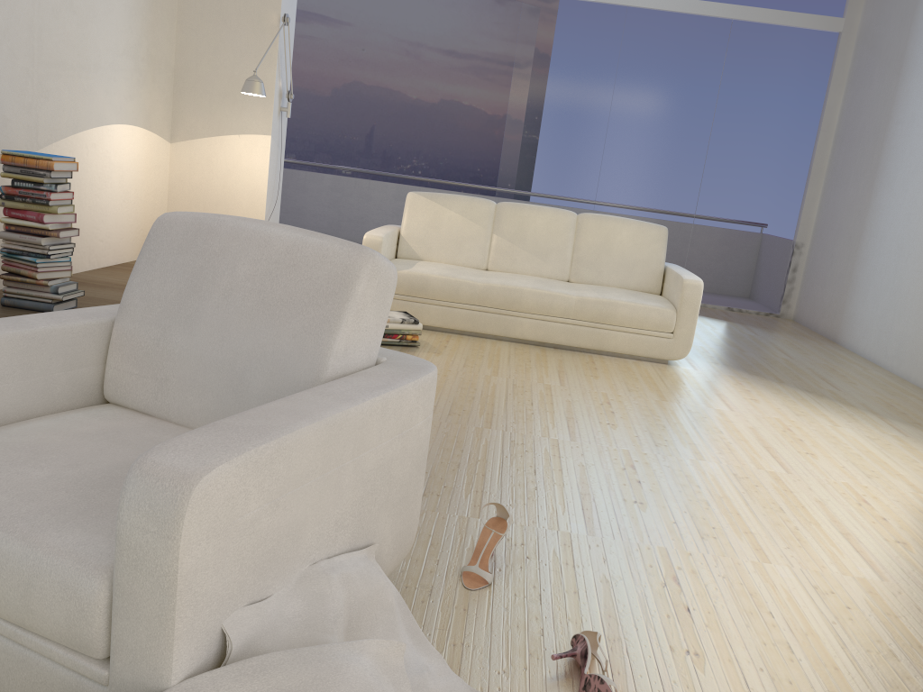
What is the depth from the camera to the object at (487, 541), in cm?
215.1
